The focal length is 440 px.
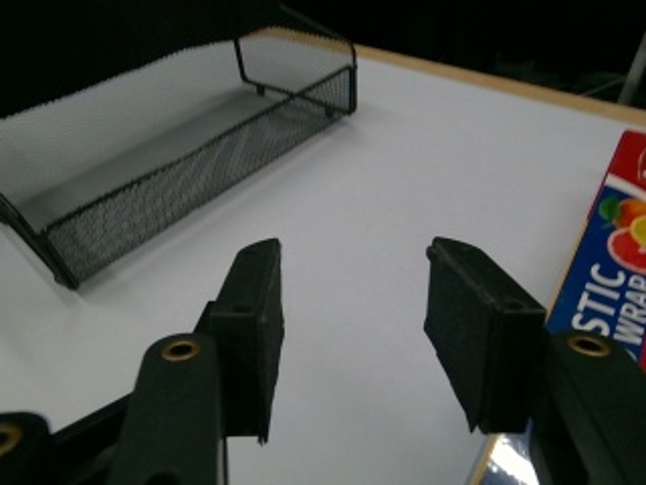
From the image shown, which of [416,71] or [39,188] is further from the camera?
[416,71]

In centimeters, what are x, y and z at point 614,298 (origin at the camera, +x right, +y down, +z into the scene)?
(13.1, 2.5, 19.7)

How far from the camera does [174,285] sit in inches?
11.83

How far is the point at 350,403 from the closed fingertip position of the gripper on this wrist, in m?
0.141

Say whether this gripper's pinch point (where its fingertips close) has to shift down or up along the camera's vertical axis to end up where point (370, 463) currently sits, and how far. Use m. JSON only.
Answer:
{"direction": "down", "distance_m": 0.099}

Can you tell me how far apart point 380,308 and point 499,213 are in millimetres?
126

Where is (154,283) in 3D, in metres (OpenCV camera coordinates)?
(-0.117, 0.029, 0.303)

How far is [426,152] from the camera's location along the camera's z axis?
39.3 cm

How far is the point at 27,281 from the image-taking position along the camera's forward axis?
0.315 metres

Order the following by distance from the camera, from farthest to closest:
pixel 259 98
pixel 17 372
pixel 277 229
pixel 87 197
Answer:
pixel 259 98
pixel 87 197
pixel 277 229
pixel 17 372

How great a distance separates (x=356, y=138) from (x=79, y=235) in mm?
254

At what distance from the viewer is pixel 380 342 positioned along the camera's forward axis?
0.255 meters

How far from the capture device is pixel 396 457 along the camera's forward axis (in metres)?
0.209

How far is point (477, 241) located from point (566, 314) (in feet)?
0.393

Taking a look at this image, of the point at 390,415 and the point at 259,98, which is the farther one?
the point at 259,98

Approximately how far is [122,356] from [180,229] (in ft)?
0.374

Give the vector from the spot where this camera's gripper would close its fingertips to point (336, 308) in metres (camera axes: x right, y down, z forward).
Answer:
(0.001, 0.035, 0.163)

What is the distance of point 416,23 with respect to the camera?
1.640 metres

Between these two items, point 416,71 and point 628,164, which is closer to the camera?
point 628,164

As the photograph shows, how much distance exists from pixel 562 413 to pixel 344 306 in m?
0.216

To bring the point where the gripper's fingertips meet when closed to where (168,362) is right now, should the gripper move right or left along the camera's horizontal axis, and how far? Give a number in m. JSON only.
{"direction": "left", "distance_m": 0.030}

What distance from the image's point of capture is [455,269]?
0.087 metres

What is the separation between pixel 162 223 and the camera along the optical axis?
0.326 meters

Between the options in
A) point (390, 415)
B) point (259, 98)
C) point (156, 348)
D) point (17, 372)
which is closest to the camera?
point (156, 348)

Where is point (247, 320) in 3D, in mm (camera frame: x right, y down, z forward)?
(-12, 13, 71)

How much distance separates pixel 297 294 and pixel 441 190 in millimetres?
149

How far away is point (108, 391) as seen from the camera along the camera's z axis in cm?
24.6
